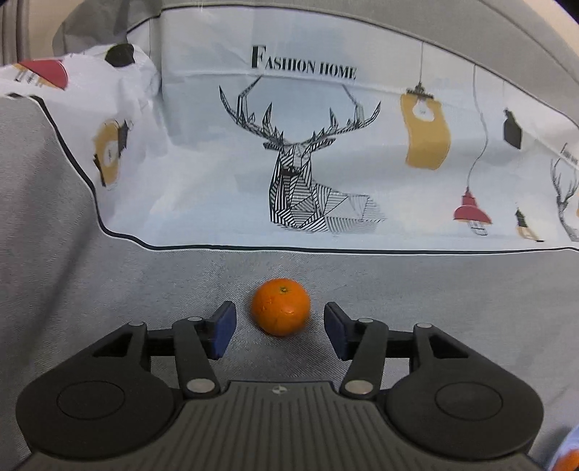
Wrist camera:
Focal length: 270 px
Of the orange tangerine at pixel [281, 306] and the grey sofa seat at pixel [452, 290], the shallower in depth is the orange tangerine.
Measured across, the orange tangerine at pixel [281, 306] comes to 4 centimeters.
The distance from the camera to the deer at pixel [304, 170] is 27 centimeters.
